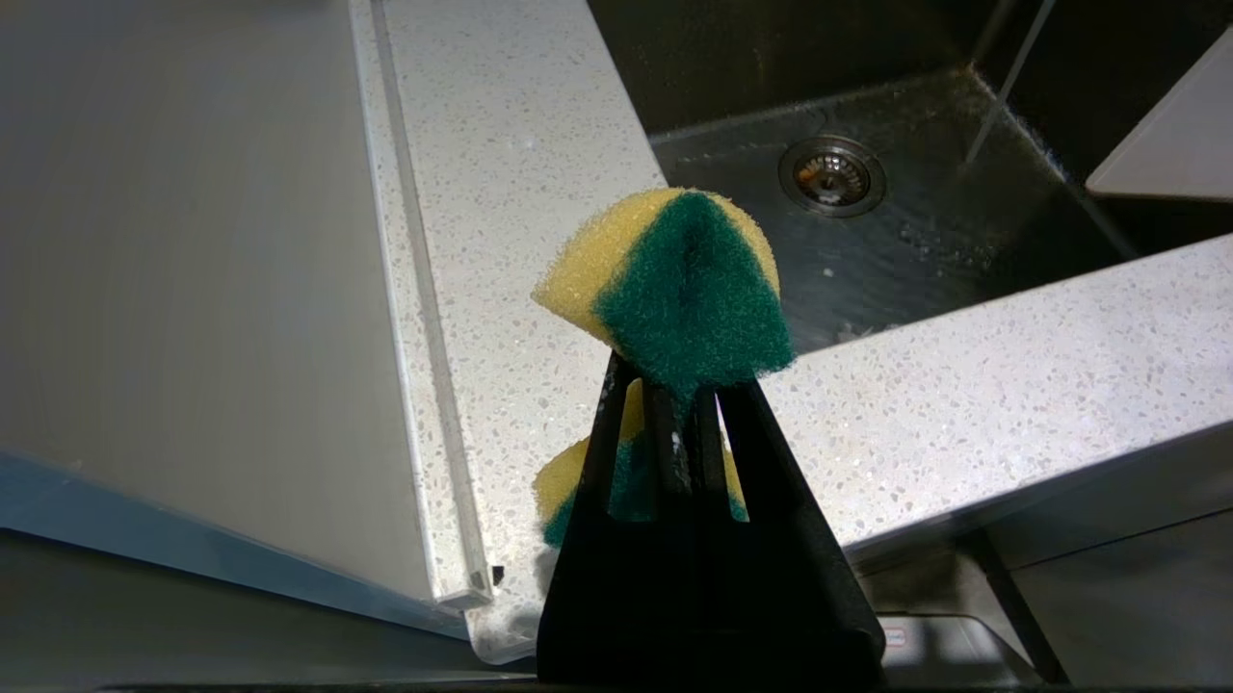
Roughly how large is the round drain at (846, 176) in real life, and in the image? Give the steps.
Physical size ≈ 11.7 cm
Opposite edges: (779, 176), (883, 176)
Size in pixels = 883 - 779 = 104 px
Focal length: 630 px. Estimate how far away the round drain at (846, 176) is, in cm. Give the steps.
Distance from the camera = focal length · physical size / size in pixels = 630 · 11.7 / 104 = 70.9 cm
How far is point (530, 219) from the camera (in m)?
0.391
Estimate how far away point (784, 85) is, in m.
0.706
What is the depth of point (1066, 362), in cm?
32.9
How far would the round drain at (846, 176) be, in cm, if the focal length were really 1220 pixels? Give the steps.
Distance from the camera = focal length · physical size / size in pixels = 1220 · 11.7 / 104 = 137.2 cm
